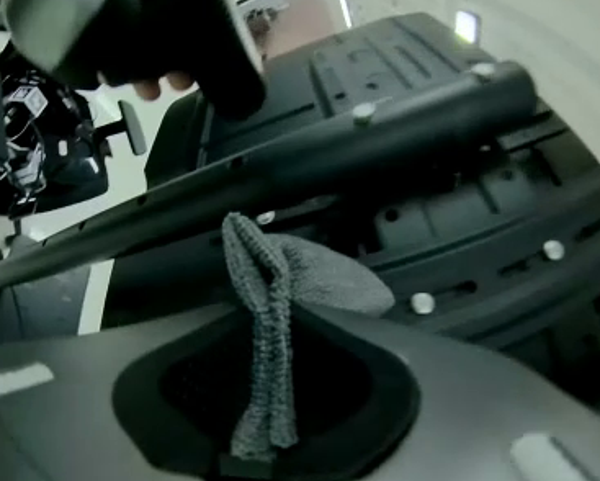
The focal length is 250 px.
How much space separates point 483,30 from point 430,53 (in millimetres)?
2033

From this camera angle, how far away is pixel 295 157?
0.515 ft

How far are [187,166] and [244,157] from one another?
273mm

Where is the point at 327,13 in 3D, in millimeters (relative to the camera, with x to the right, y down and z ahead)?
(693, -4495, 3656)

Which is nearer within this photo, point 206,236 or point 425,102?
point 425,102

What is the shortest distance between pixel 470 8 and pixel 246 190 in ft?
8.404

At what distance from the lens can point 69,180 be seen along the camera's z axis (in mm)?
605

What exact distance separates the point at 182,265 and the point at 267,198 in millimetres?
162

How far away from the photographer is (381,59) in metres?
0.235

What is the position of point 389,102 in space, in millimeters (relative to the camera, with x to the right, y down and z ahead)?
(63, -89, 144)

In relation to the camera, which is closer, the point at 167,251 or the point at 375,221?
the point at 375,221

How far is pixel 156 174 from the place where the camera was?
39.0 centimetres

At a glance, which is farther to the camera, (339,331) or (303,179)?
(303,179)

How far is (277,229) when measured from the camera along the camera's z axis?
0.250 metres

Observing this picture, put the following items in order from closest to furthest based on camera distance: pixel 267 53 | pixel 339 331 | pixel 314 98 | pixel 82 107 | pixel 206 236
pixel 339 331
pixel 206 236
pixel 314 98
pixel 82 107
pixel 267 53

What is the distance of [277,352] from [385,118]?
143 mm

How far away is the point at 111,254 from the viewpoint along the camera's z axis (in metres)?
0.210

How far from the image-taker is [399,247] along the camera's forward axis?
157mm

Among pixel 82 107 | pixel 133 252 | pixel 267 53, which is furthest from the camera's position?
pixel 267 53

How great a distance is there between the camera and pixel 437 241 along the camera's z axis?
0.495 feet

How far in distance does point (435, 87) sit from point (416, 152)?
49 mm

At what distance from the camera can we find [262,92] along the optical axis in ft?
0.286

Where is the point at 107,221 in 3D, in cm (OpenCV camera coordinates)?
(-17.5, -0.8, 19.0)
